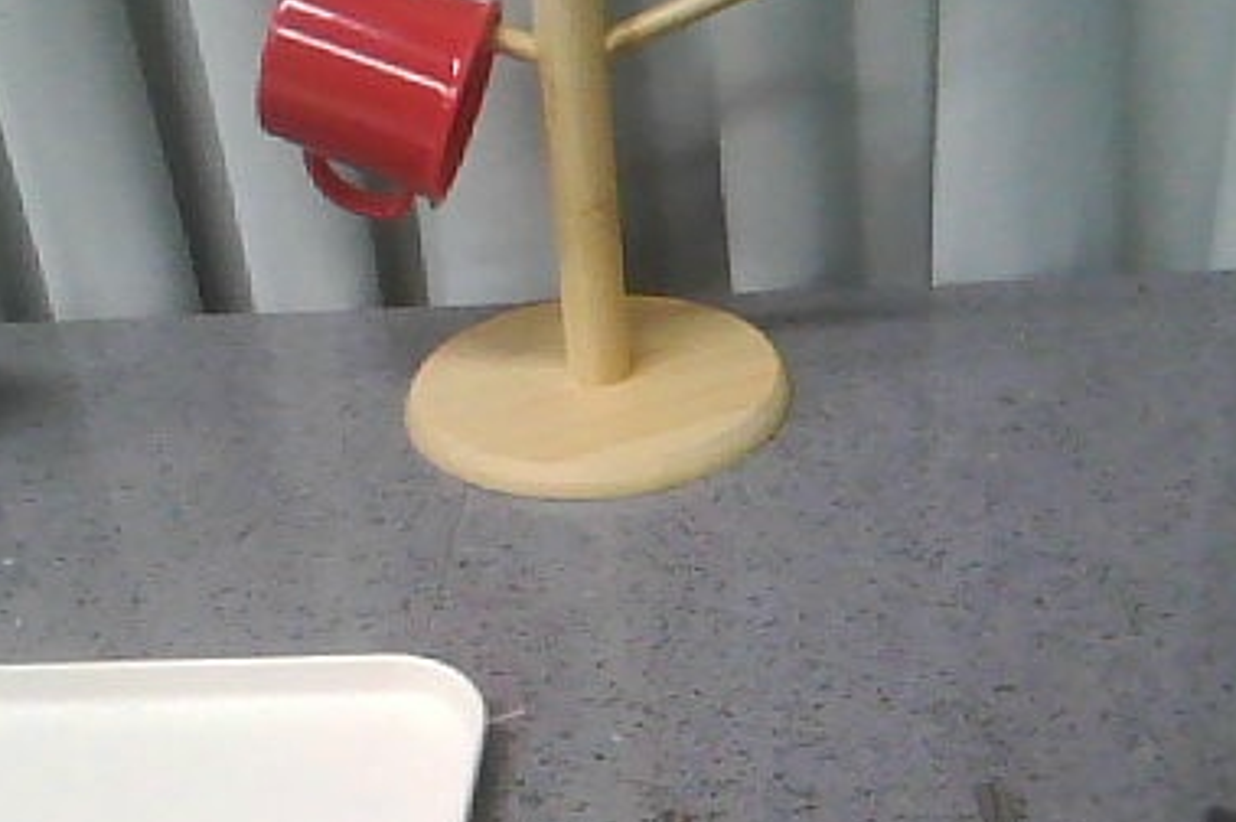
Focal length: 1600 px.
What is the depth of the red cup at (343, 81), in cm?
51.9
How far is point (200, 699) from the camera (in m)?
0.481
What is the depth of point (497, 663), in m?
0.493
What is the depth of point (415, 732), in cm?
46.4
